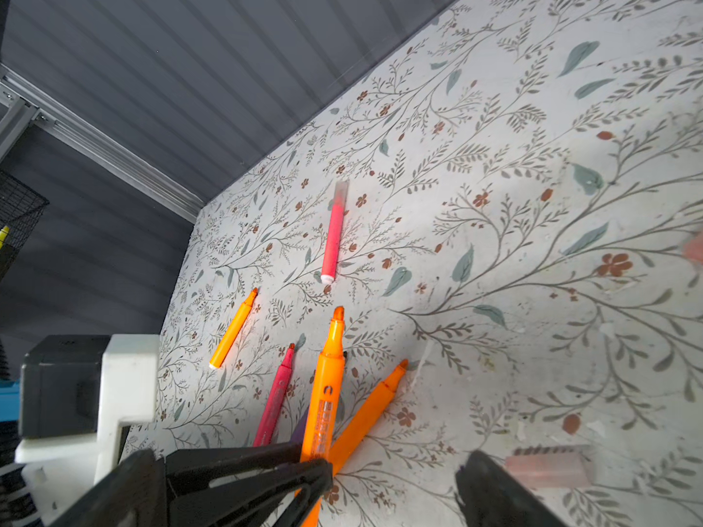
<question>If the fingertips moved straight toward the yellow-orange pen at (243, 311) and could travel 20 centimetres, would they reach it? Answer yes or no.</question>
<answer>no</answer>
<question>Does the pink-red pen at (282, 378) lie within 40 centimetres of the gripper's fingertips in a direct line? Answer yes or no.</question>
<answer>yes</answer>
